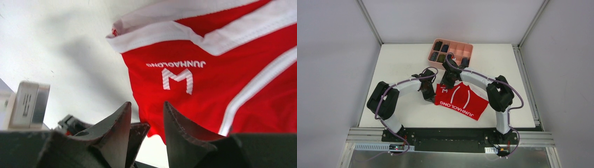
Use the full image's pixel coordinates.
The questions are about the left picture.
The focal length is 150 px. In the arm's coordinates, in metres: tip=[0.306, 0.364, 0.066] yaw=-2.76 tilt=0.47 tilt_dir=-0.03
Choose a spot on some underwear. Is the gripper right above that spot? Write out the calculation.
Underwear: at (210, 80)
Going straight down, the gripper lands at: (161, 79)
Offset right in the picture: about 0.053 m
Offset up in the picture: about 0.014 m
Picture right, in the arm's axes = (cos(yaw), sin(yaw)) = (cos(-2.76), sin(-2.76)) = (-0.928, -0.372)
Picture up, in the arm's axes = (-sin(yaw), cos(yaw)) = (0.372, -0.928)
Move = offset right * picture right + offset up * picture up = 0.053 * (-0.928, -0.372) + 0.014 * (0.372, -0.928) = (-0.044, -0.033) m
New position = tip + move = (0.306, 0.364) + (-0.044, -0.033) = (0.262, 0.331) m
Length of the move = sqrt((-0.044)^2 + (-0.033)^2) = 0.055 m
Lined up (within 0.02 m)? 0.055 >= 0.02, so no
